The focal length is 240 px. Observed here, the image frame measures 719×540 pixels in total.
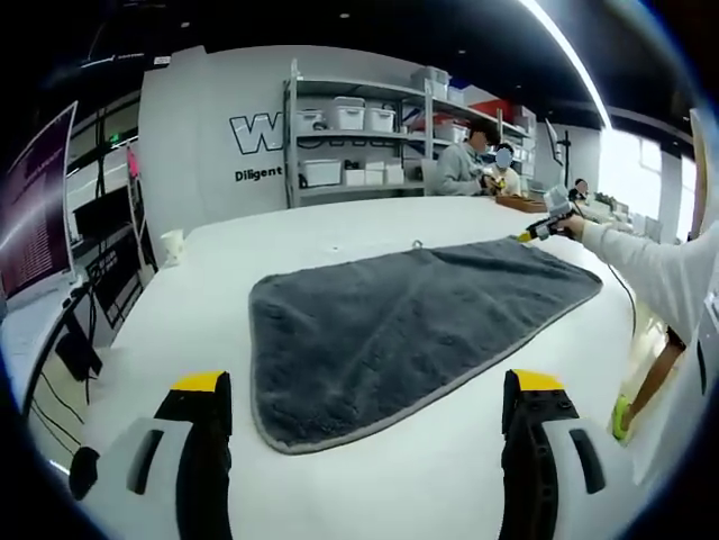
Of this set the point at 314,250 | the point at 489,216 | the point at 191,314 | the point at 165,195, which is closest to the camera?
the point at 191,314

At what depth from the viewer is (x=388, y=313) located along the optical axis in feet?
1.020

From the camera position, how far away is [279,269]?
45.9 cm

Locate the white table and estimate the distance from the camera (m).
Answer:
(225, 281), 0.412 m

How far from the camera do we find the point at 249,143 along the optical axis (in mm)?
2091

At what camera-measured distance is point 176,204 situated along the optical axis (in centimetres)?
185.3

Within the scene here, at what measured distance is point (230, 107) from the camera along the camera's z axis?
180.1 centimetres

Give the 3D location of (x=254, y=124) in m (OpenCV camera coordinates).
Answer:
(-1.186, -1.575, 2.025)

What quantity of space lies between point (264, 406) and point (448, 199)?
134.7 centimetres

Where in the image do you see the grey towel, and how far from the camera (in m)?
(410, 332), 0.276 m

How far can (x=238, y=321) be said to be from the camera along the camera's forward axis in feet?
0.998

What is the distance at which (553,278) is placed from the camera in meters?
0.385

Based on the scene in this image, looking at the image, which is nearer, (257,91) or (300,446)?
(300,446)

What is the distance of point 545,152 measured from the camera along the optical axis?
3.934 meters

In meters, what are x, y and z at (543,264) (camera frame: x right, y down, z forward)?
(0.413, -0.011, 0.434)

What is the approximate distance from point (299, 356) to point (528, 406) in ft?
0.738

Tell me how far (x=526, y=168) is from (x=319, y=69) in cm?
424.3

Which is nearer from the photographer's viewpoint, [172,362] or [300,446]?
[300,446]

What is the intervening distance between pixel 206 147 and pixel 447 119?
3.340 metres
